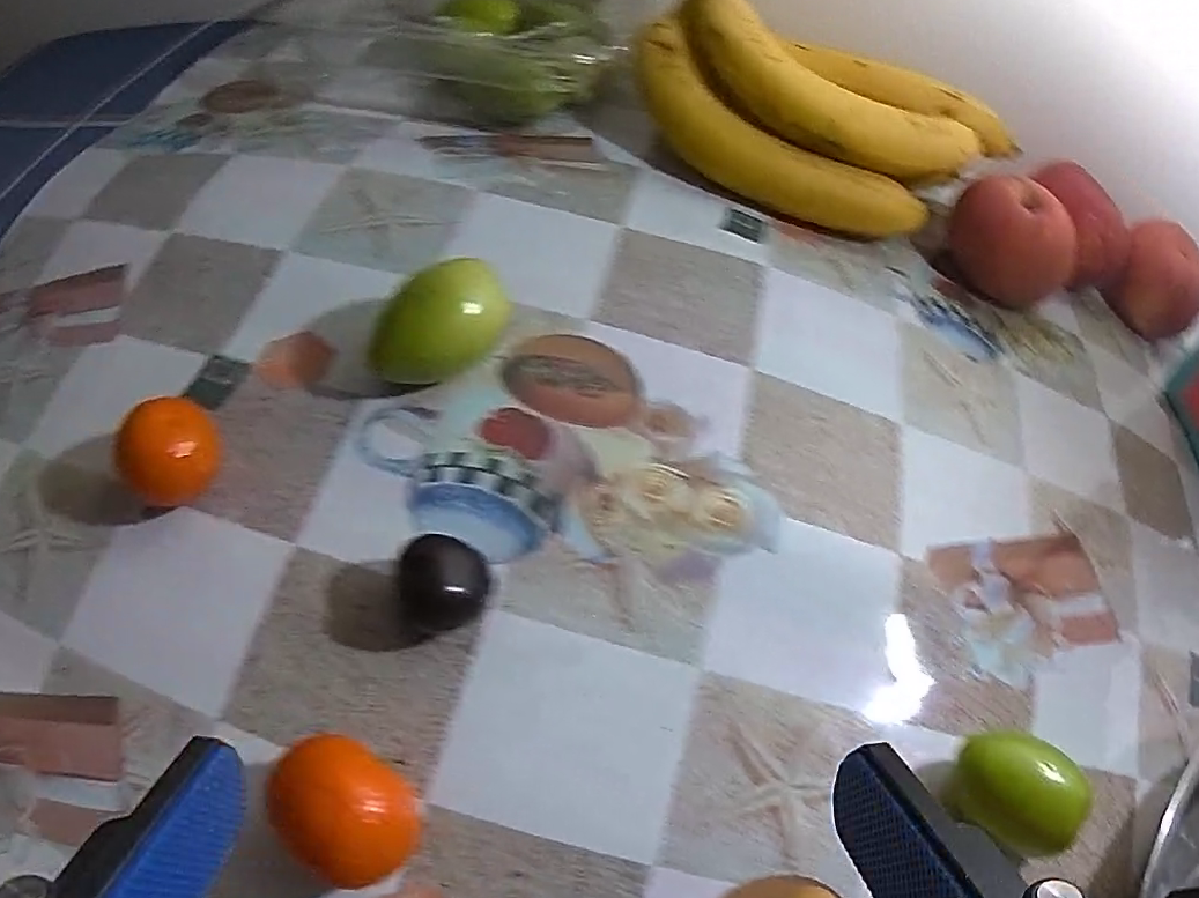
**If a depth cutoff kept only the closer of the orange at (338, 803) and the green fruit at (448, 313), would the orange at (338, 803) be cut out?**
no

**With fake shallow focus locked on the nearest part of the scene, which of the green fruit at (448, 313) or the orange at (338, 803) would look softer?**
the green fruit

